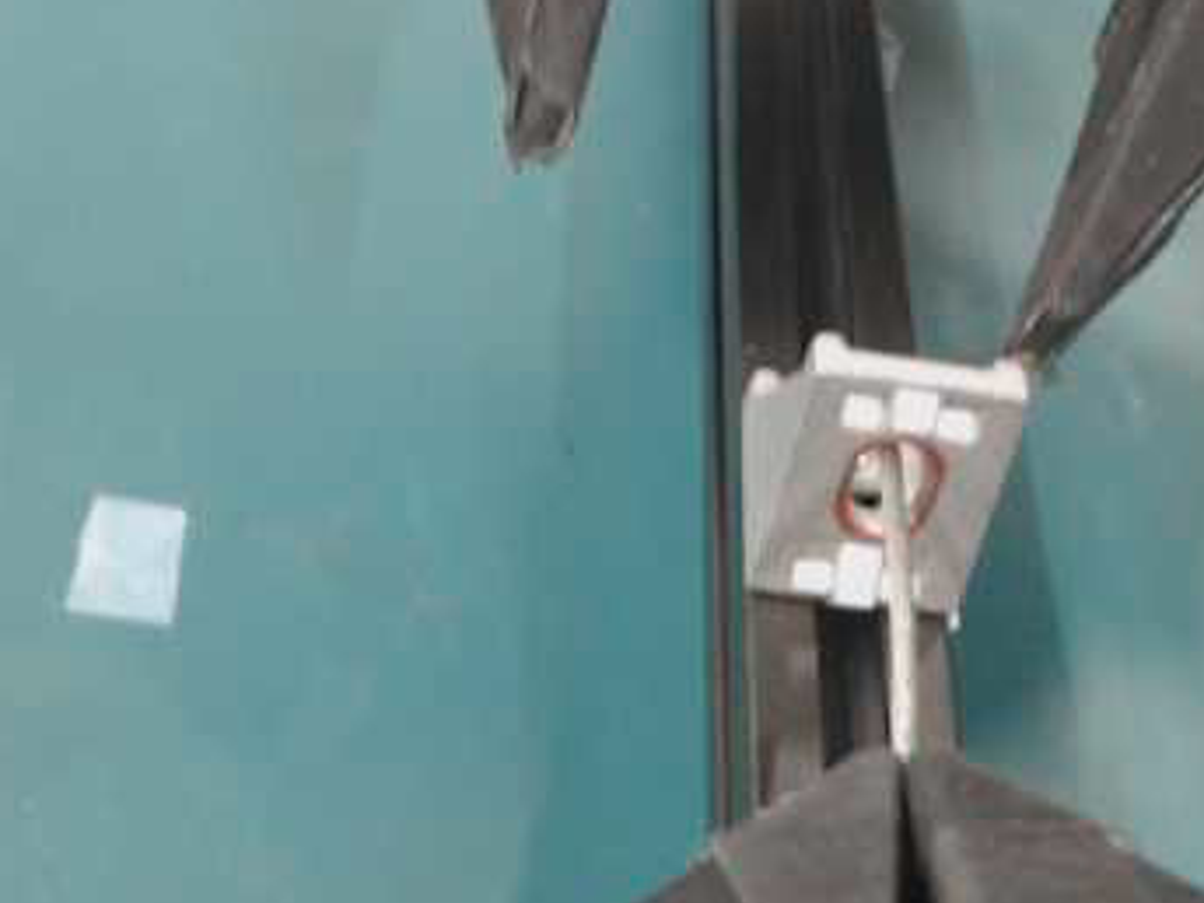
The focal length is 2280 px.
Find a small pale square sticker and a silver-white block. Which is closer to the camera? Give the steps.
Small pale square sticker: at (127, 561), depth ≈ 24.4 cm
Silver-white block: at (890, 491), depth ≈ 19.8 cm
Compare the depths: 19.8 < 24.4
Answer: silver-white block
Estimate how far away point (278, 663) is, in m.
0.24
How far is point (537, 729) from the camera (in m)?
0.24
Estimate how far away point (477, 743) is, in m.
0.24
